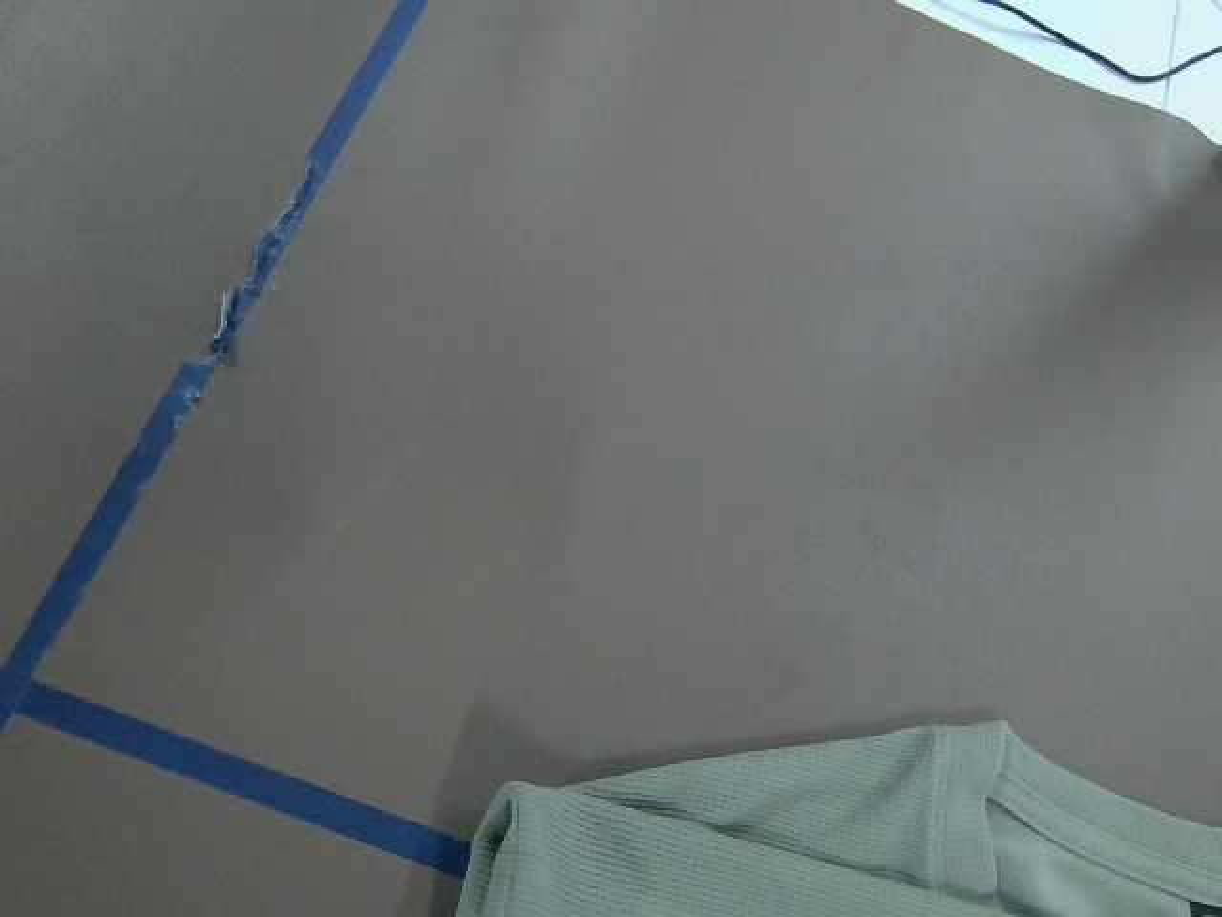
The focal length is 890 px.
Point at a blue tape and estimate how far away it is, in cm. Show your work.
Pixel: (52, 707)
Edges: (25, 697), (467, 861)
Size in the image = sqrt((467 - 25)^2 + (861 - 697)^2) = 471 px
Real size ≈ 13.8 cm
Depth = focal length * real size / size in the image = 890 * 13.8 / 471 = 26.1 cm
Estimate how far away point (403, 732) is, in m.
0.275
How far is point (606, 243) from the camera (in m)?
0.342
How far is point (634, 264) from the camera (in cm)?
34.2
